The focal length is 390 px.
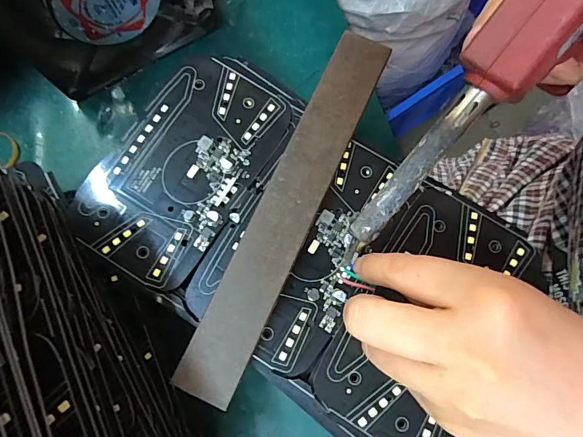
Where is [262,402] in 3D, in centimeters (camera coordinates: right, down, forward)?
(-1.8, 11.3, 24.1)

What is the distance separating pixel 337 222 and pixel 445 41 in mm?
749

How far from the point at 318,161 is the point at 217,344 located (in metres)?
0.106

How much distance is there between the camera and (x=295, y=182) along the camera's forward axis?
0.206 meters

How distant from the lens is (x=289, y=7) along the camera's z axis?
29.1 cm

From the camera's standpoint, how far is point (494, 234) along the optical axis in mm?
217

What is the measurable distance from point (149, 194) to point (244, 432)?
15.4cm

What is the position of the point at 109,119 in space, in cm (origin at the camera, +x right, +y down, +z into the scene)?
(-12.9, -7.0, 27.5)

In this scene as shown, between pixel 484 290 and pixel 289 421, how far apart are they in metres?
0.157

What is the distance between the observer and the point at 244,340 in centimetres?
18.8

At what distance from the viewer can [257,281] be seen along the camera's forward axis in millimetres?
194

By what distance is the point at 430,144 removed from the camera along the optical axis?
17.0 centimetres

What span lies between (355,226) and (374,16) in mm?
582

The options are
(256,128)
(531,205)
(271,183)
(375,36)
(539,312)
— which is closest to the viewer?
(539,312)

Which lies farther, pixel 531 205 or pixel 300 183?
pixel 531 205

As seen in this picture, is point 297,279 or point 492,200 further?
point 492,200

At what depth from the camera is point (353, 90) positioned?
218 mm

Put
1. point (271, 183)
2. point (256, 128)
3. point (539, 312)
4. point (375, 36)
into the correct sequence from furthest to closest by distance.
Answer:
point (375, 36)
point (256, 128)
point (271, 183)
point (539, 312)

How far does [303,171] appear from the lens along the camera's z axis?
207 millimetres

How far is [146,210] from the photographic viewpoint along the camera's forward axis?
21.5 cm

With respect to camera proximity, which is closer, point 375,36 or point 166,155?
point 166,155

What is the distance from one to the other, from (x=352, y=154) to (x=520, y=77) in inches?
3.74

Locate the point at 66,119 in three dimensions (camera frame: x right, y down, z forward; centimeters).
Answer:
(-16.1, -7.1, 27.6)
